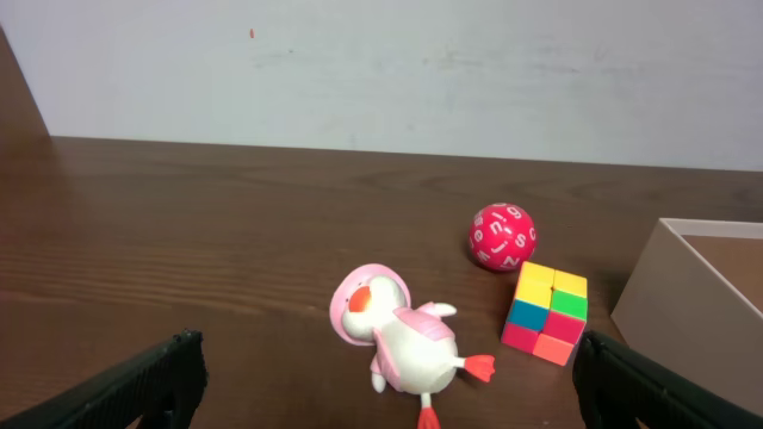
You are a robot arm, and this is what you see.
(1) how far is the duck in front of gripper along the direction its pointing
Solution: 0.105 m.
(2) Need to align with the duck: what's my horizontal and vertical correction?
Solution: Right by 0.021 m; down by 0.116 m.
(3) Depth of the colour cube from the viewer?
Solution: 0.273 m.
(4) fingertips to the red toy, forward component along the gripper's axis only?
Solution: 0.232 m.
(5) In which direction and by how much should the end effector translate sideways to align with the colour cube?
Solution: Right by 0.115 m.
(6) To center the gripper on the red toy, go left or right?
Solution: Right.
